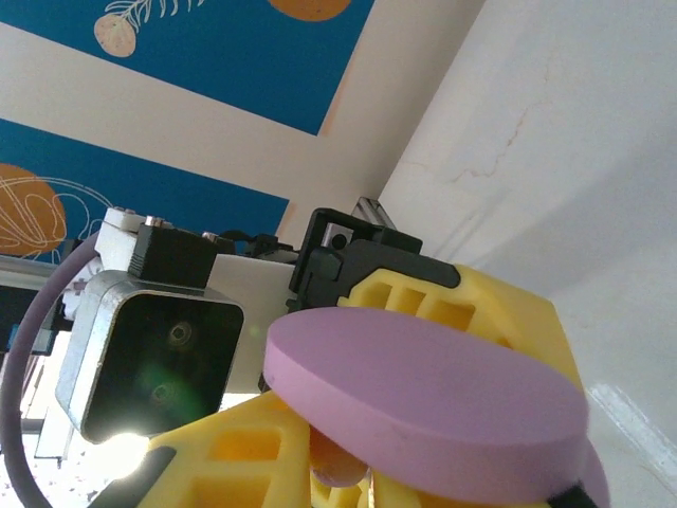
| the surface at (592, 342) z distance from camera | 0.345 m |
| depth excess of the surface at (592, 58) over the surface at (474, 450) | 0.351 m |
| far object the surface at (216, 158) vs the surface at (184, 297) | the surface at (216, 158) |
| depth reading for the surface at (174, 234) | 0.120 m |
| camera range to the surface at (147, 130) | 0.610 m |
